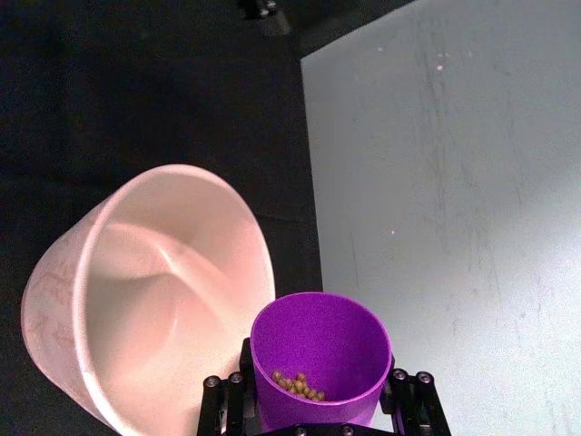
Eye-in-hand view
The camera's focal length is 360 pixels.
Of the point at 326,73 and the point at 449,58, which sits deeper in the scene? Tell me briefly.
The point at 326,73 is farther.
Of the point at 408,276 and the point at 283,405, which sits deeper in the scene? Tell me briefly.
The point at 408,276 is farther.
Of the point at 175,47 and the point at 387,83, which sits deeper in the scene? Tell me briefly.
The point at 387,83 is farther.
What is the direct line distance between the point at 195,375 and the point at 283,405? Tell me briefly.
roughly 11.2cm
Tell me the distance between the camera and the point at 195,375. Tell me briefly.
Close to 21.5cm.
